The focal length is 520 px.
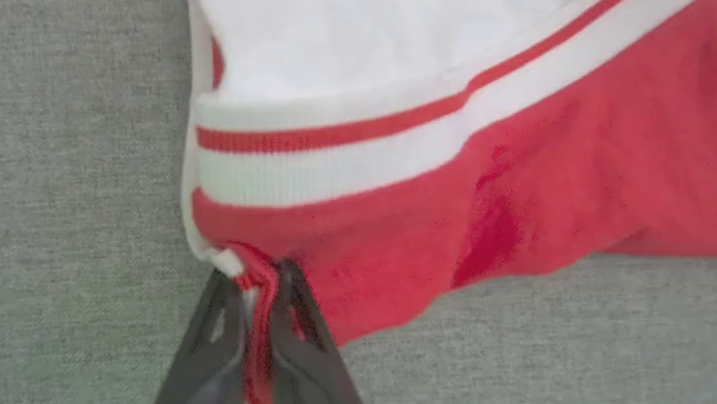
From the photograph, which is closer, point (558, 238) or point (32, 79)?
point (32, 79)

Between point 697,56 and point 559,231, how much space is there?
68 millimetres

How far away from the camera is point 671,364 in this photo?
0.159 metres

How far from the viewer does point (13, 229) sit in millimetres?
113

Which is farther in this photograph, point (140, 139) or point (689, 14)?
point (689, 14)

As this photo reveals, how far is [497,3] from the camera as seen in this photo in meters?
0.154

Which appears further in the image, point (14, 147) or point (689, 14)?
point (689, 14)

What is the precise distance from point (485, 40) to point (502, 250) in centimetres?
5.6

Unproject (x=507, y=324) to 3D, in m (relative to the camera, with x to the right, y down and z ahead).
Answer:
(0.038, 0.033, 0.146)

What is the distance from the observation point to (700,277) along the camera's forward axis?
0.540ft

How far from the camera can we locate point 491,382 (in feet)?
0.469

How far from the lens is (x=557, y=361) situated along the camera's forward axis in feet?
0.489

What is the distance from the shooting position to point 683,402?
0.160 meters

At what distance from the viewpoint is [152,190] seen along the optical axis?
12.3cm

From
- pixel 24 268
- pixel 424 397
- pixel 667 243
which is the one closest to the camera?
pixel 24 268

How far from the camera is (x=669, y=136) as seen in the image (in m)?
0.163

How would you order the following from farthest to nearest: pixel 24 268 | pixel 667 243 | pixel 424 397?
pixel 667 243 > pixel 424 397 > pixel 24 268

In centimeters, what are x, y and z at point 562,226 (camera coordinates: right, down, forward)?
(5.2, 0.7, 14.8)

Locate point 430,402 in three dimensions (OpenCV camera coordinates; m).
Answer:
(0.018, 0.052, 0.137)

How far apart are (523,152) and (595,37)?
39 mm

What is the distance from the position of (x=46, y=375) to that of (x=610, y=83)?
0.168 m

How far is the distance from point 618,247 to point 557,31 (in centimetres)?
6.1
